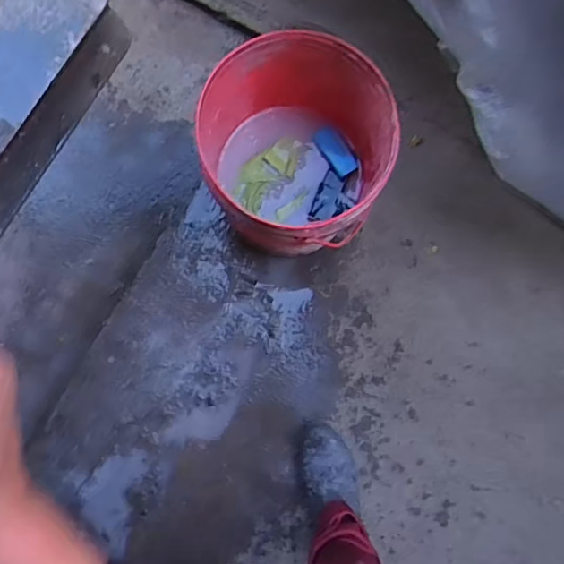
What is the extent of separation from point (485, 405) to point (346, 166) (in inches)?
22.07

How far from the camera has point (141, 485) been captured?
1.118m

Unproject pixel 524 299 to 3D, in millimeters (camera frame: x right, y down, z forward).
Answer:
(508, 37, 1161)

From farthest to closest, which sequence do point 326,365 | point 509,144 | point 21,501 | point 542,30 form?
1. point 326,365
2. point 509,144
3. point 542,30
4. point 21,501

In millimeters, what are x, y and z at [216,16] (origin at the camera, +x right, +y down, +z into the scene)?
(-159, -643, 1341)

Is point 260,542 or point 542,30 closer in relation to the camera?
point 542,30

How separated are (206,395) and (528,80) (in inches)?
33.82

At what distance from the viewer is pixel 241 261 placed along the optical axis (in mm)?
1181

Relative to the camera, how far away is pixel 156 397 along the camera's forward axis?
44.81 inches

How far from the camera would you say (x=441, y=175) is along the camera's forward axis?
1.212m

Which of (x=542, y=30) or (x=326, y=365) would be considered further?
(x=326, y=365)

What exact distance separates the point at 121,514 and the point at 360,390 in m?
0.541

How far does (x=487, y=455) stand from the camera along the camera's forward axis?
3.620 ft

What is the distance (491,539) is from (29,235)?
1187 millimetres

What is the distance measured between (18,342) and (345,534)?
80.2cm

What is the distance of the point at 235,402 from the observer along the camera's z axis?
3.735ft

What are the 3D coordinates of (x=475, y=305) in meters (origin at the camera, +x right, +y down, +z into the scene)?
(0.404, 0.049, 1.154)

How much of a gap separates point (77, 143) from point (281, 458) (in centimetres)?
84.4

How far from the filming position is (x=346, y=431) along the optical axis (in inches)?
44.55

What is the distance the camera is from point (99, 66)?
92.0cm

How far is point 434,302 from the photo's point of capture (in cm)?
115.6

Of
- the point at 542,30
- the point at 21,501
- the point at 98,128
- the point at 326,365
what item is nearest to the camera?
the point at 21,501

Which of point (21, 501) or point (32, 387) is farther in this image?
point (32, 387)
